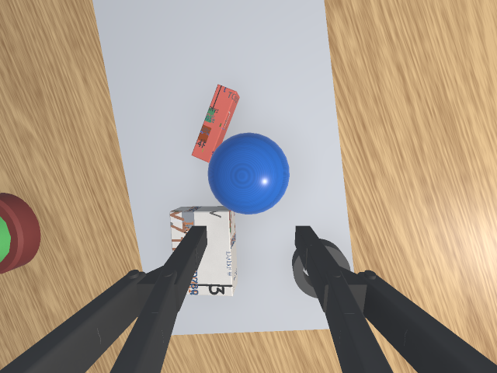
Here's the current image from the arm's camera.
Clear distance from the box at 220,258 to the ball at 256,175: 0.5 cm
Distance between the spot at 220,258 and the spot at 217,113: 13.0 cm
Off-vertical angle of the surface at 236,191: 68°
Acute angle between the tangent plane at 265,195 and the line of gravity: 51°
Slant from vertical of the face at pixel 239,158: 68°
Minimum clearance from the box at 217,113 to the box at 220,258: 4.3 cm
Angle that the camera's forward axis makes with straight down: 9°
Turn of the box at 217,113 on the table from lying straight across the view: 67°
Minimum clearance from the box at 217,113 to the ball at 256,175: 0.9 cm
